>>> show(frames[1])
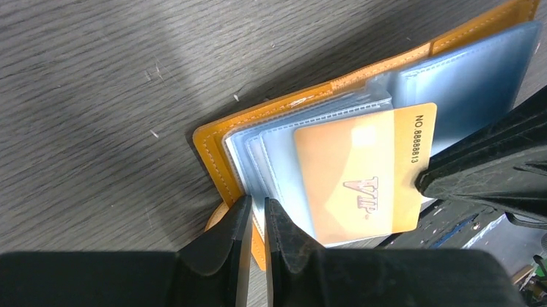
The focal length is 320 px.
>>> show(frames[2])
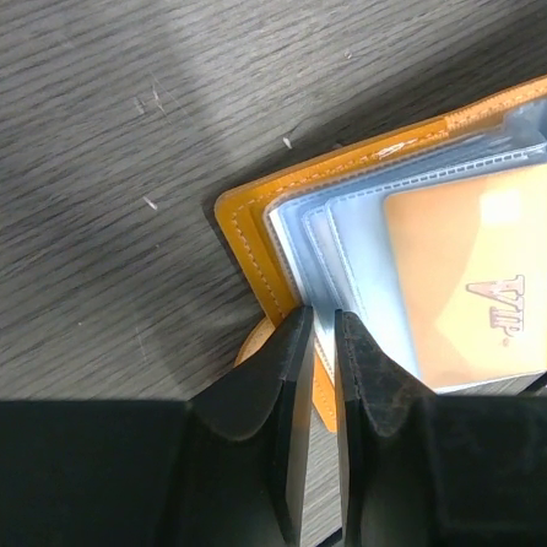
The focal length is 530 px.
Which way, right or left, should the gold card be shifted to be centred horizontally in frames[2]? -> Left
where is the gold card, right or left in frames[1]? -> Right
